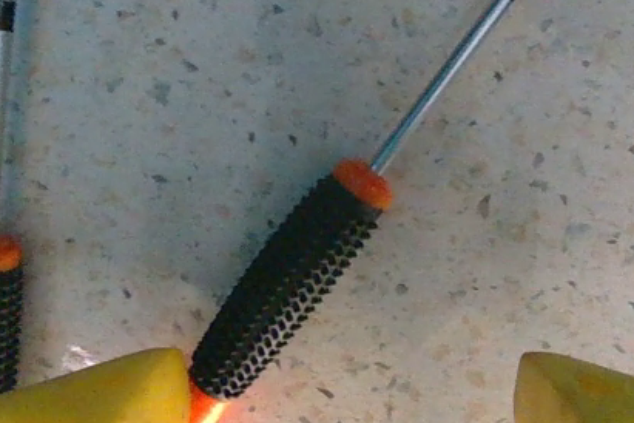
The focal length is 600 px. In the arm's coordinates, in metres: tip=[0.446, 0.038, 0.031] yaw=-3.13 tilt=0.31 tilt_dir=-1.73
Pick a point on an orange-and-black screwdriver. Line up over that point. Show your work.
Orange-and-black screwdriver: at (298, 280)
Where the gripper would land: (345, 332)
Error right in the picture ≈ -0.008 m
Error up in the picture ≈ 0.014 m
Picture right, in the arm's axes = (cos(yaw), sin(yaw)) = (cos(-3.13), sin(-3.13)) = (-1.000, -0.012)
Picture up, in the arm's axes = (-sin(yaw), cos(yaw)) = (0.012, -1.000)
Move = error right × picture right + error up × picture up = -0.008 × (-1.000, -0.012) + 0.014 × (0.012, -1.000) = (0.008, -0.014) m
Target = tip + move = (0.446, 0.038) + (0.008, -0.014) = (0.454, 0.024) m
Distance to move = √(0.008² + (-0.014)²) = 0.016 m
Lined up before the move (within 0.02 m)? 0.016 < 0.02, so yes
